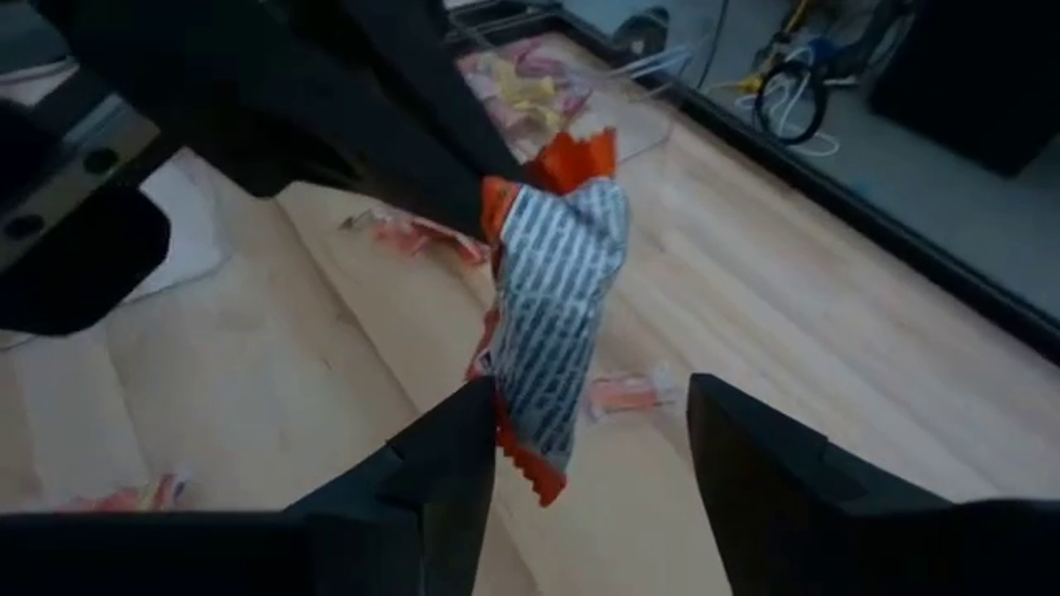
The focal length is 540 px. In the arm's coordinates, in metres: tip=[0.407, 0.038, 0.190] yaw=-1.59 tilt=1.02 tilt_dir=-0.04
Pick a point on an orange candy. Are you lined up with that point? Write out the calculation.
Orange candy: pixel (555, 315)
Where the gripper would land, going straight down: (585, 391)
Gap right in the picture ≈ -0.007 m
Gap up in the picture ≈ 0.001 m
Picture right, in the arm's axes = (cos(yaw), sin(yaw)) = (cos(-1.59), sin(-1.59)) = (-0.019, -1.000)
Picture up, in the arm's axes = (-sin(yaw), cos(yaw)) = (1.000, -0.019)
Move = gap right × picture right + gap up × picture up = -0.007 × (-0.019, -1.000) + 0.001 × (1.000, -0.019) = (0.001, 0.007) m
Goal = tip + move = (0.407, 0.038) + (0.001, 0.007) = (0.408, 0.045) m
Length of the move = √(0.001² + 0.007²) = 0.007 m
Lined up (within 0.02 m)? 0.007 < 0.02, so yes
